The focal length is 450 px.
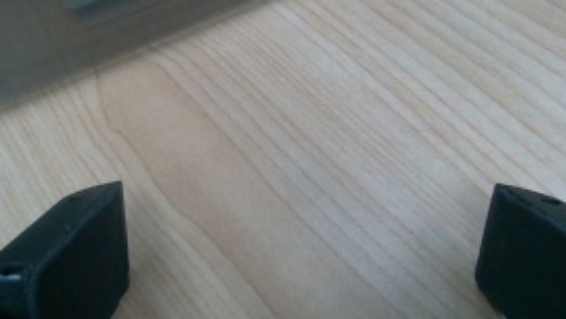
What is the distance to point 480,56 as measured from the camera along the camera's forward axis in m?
0.137

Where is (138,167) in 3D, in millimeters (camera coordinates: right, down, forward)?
(-37, 2, 113)

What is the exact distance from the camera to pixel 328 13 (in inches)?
5.69

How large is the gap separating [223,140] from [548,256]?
77 mm

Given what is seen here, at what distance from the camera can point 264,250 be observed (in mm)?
103

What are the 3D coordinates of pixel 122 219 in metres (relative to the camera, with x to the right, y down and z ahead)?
(-0.031, 0.012, 0.084)

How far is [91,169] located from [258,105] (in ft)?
0.155

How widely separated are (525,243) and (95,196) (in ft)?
0.248

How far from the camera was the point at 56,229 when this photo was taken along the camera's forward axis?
0.068m

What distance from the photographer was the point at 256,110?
0.406 feet

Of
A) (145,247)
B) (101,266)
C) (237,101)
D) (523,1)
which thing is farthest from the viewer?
(523,1)

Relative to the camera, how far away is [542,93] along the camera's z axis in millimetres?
131

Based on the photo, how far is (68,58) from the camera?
12.8 centimetres

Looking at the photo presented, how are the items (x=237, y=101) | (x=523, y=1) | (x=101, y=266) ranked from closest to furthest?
(x=101, y=266) → (x=237, y=101) → (x=523, y=1)

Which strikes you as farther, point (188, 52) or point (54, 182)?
point (188, 52)

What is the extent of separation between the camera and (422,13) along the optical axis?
0.146m

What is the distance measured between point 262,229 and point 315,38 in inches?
2.55

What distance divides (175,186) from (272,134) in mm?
29

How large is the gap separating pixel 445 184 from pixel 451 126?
0.72 inches

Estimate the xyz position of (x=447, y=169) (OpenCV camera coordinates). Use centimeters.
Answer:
(4.2, 0.3, 11.6)

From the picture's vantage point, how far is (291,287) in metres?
0.098

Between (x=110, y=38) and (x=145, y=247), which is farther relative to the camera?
(x=110, y=38)
